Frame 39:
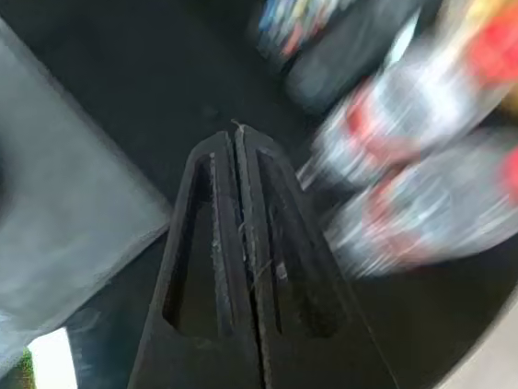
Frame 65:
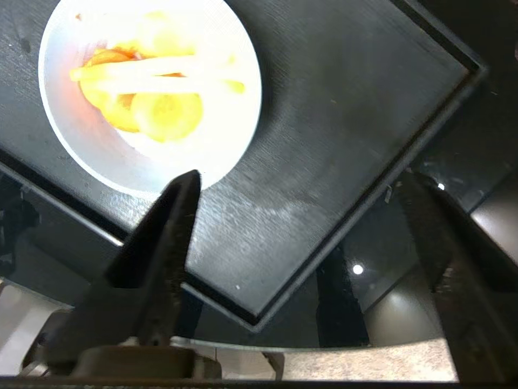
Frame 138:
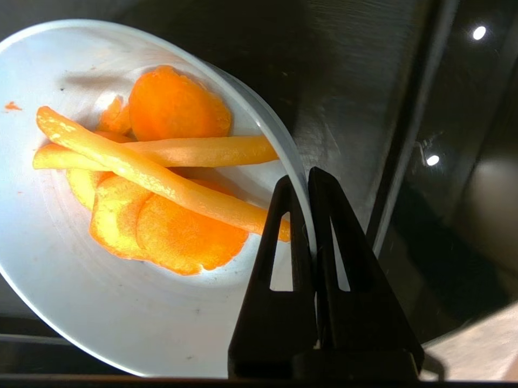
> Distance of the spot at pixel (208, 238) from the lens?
14 centimetres
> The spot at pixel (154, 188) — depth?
13 centimetres
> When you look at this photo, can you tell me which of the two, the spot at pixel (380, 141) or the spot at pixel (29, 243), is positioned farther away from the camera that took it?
The spot at pixel (380, 141)
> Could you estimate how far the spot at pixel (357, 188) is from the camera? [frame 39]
51 centimetres
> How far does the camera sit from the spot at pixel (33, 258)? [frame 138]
15 centimetres
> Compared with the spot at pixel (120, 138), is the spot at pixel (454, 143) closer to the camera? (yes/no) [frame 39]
Yes
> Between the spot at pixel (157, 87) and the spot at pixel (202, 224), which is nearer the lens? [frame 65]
The spot at pixel (157, 87)
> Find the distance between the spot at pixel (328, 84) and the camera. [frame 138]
16 centimetres
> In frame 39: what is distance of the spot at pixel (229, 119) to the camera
51 centimetres
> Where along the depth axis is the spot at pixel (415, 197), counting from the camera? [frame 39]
39 centimetres
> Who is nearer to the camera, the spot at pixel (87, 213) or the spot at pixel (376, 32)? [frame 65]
The spot at pixel (376, 32)
